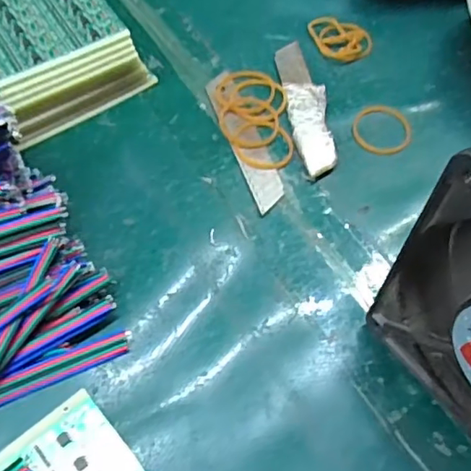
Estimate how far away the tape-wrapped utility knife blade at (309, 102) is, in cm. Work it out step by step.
Edge pixels: (292, 42), (323, 174)
Actual size: about 7.7 cm
Size in pixels = sqrt((323 - 292)^2 + (174 - 42)^2) = 136 px
Focal length: about 560 px
Distance from the camera = focal length * actual size / size in pixels = 560 * 7.7 / 136 = 31.7 cm
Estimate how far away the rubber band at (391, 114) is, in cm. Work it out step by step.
Edge pixels: (351, 130), (412, 130)
Actual size: about 3.4 cm
Size in pixels = 412 - 351 = 61 px
Distance from the camera = focal length * actual size / size in pixels = 560 * 3.4 / 61 = 31.2 cm
